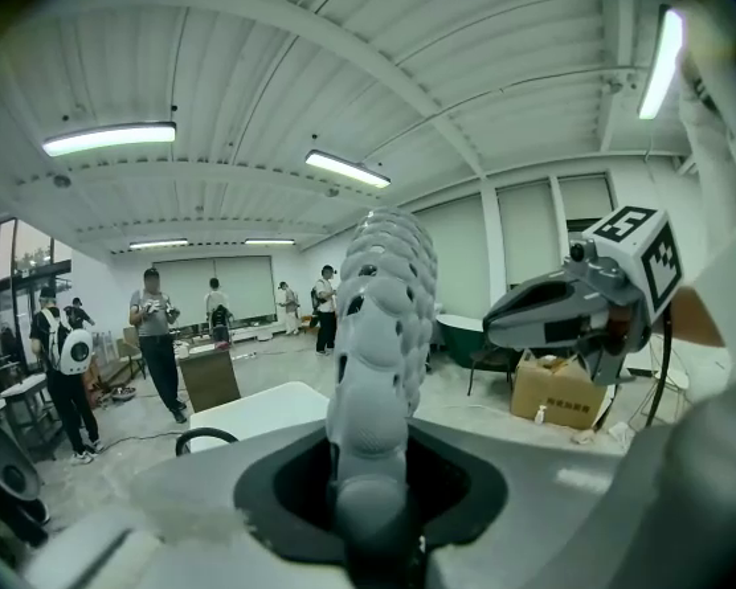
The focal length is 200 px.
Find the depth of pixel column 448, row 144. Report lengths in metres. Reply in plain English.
The camera sees pixel column 448, row 144 at a depth of 2.13 meters.
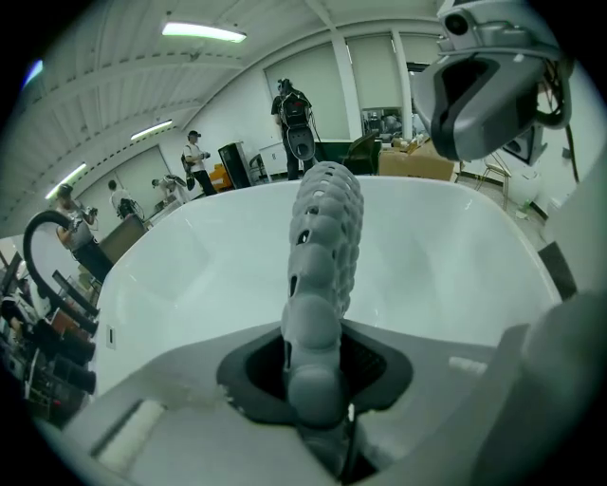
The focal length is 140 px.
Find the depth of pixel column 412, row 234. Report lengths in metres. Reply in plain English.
The camera sees pixel column 412, row 234 at a depth of 0.37 meters.
